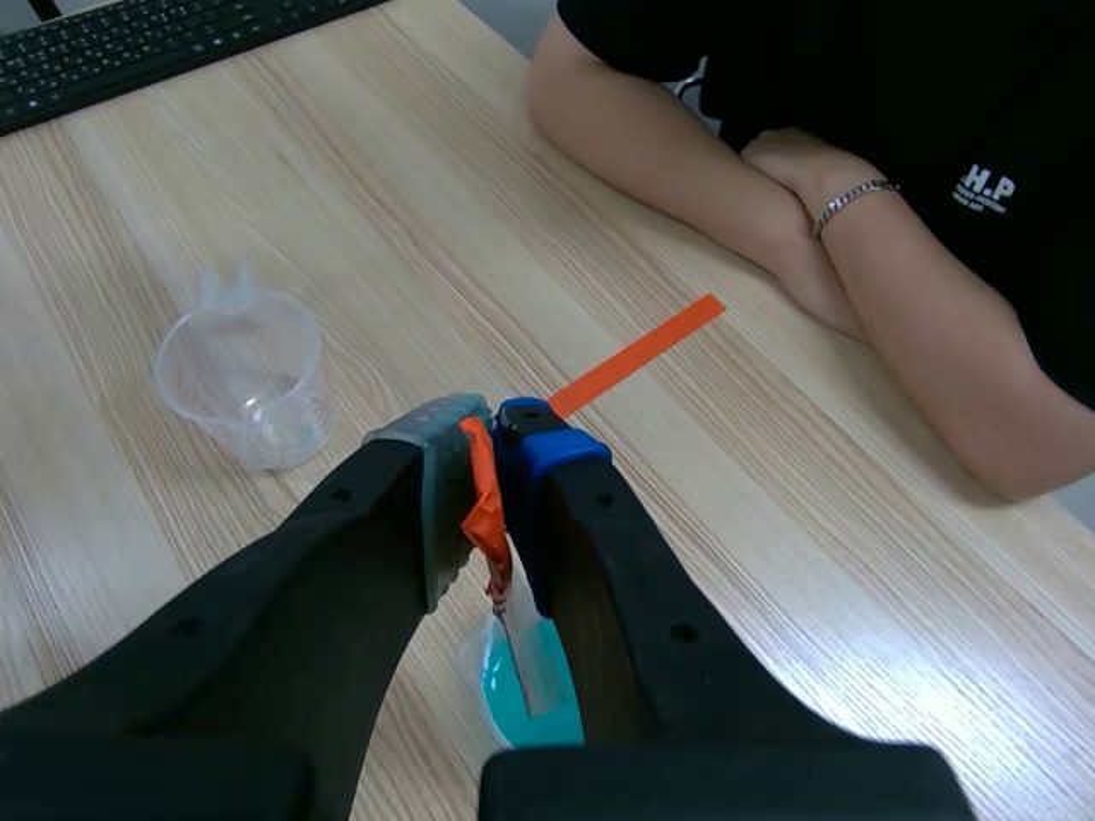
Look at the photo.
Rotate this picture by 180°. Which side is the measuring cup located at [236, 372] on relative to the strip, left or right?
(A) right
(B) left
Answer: (A) right
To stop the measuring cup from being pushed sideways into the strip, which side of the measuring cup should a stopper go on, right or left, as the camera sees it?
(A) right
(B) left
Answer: (A) right
